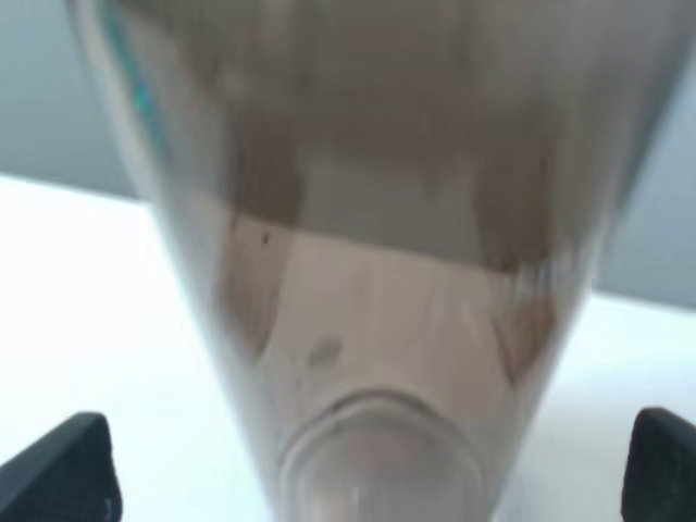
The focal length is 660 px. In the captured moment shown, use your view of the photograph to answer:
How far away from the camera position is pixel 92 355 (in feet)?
0.80

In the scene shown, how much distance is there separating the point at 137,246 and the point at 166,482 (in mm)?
105

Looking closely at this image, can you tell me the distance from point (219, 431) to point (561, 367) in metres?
0.13

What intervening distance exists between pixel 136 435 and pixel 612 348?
0.570ft

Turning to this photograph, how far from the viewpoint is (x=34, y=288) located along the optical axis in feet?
0.87

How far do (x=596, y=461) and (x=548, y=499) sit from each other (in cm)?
2.1

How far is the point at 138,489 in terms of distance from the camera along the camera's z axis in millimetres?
211

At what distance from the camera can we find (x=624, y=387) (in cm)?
23.2

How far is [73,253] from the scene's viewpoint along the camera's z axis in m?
0.28

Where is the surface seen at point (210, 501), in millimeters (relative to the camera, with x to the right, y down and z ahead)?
(-44, 75, 208)

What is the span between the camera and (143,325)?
0.25 metres

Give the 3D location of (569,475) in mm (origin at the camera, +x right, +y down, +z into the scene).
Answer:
(70, 68, 214)

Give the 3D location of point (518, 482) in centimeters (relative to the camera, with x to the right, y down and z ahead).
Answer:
(5.5, 7.2, 21.8)

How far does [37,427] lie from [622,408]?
19.9 cm

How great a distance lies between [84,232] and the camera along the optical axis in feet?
0.93

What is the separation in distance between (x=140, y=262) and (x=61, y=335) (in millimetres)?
42

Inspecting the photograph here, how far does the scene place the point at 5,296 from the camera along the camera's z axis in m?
0.26

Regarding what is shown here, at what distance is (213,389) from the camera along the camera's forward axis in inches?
9.28
